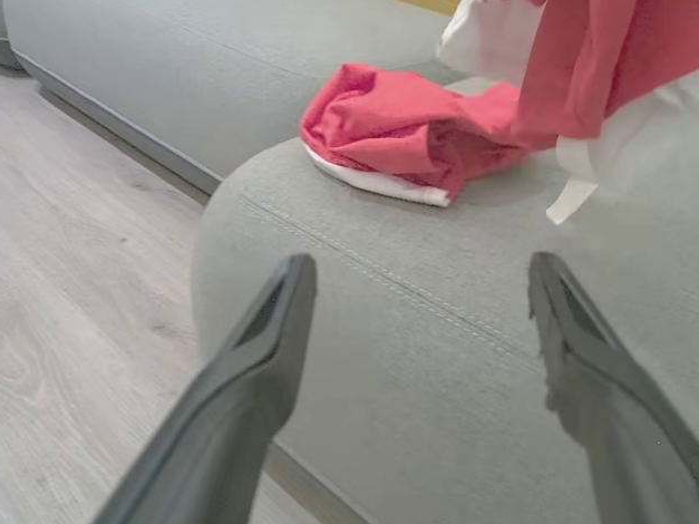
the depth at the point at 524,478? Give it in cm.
35.3 centimeters from the camera.
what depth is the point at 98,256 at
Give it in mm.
Its depth is about 972 millimeters.
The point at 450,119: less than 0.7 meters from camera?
yes
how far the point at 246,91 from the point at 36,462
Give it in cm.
roughly 53.7 centimeters
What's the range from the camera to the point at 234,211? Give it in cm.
51.1 centimeters.
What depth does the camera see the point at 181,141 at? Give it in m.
1.022 meters, roughly.
